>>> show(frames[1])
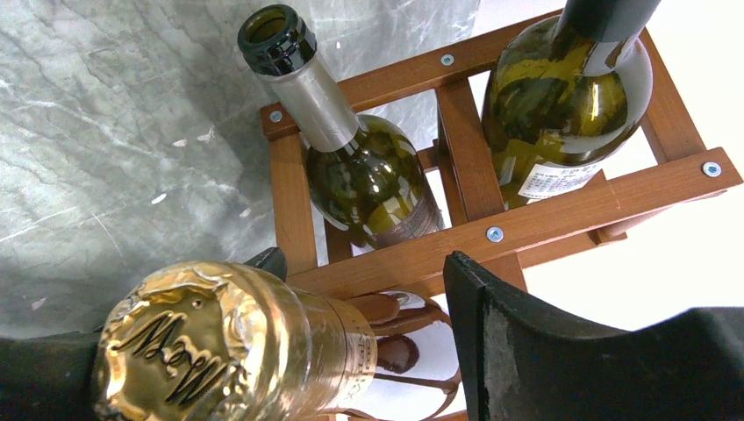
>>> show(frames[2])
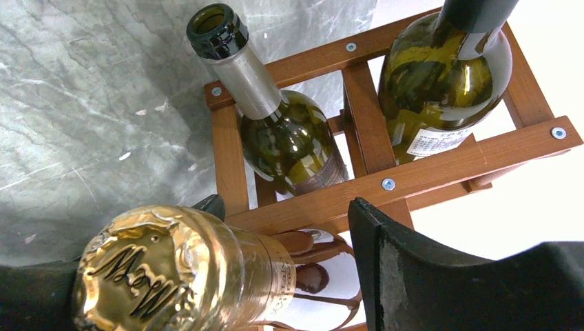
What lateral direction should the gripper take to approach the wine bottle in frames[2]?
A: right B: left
A
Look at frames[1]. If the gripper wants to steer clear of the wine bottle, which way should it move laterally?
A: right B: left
B
